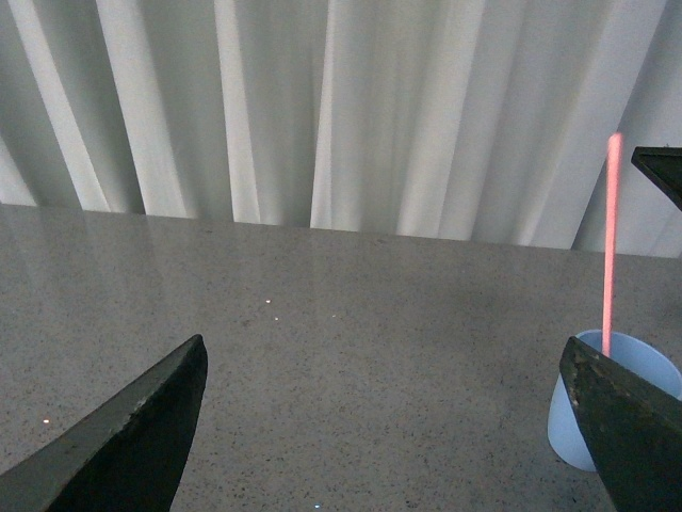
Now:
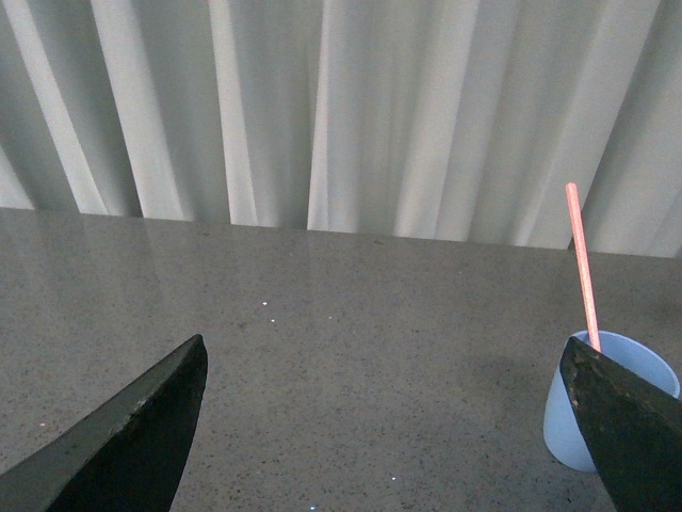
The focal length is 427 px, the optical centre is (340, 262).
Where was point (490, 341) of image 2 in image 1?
[494, 341]
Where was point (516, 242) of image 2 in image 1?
[519, 242]
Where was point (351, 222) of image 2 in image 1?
[354, 220]
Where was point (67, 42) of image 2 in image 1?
[71, 37]
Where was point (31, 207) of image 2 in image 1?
[33, 203]
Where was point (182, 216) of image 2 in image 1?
[185, 213]
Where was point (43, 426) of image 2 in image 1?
[46, 422]
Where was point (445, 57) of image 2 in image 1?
[451, 55]
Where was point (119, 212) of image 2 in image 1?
[122, 209]
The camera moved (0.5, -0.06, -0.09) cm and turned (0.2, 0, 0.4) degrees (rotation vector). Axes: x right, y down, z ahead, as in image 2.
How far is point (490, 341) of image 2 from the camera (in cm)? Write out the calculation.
Match in image 1: (494, 341)
Lens distortion: small
Without the rotation = (494, 341) rotated by (-0.2, 0, -0.4) degrees = (495, 341)
Disparity in x = 495 - 490 = 5 px, too small to triangulate
Depth ≈ 48.1 cm
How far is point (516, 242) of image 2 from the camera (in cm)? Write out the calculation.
Match in image 1: (519, 242)
Lens distortion: small
Without the rotation = (519, 242) rotated by (-0.2, 0, -0.4) degrees = (519, 242)
Disparity in x = 519 - 516 = 3 px, too small to triangulate
Depth ≈ 68.9 cm
